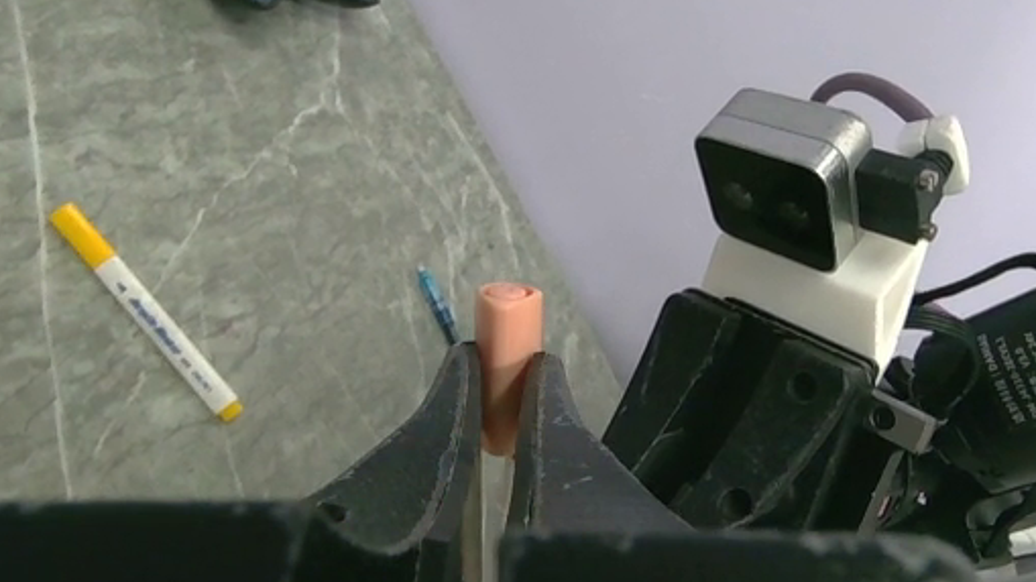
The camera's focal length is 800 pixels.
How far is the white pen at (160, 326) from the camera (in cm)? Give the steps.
Real span ≈ 12.4 cm
Edge pixels: (58, 208), (237, 416)
Apparent span = √((237 - 58)² + (416 - 208)²) = 274 px
Distance = focal length · real span / apparent span = 800 · 12.4 / 274 = 36.2 cm
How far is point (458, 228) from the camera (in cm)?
63.0
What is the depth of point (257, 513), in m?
0.034
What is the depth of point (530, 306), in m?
0.140
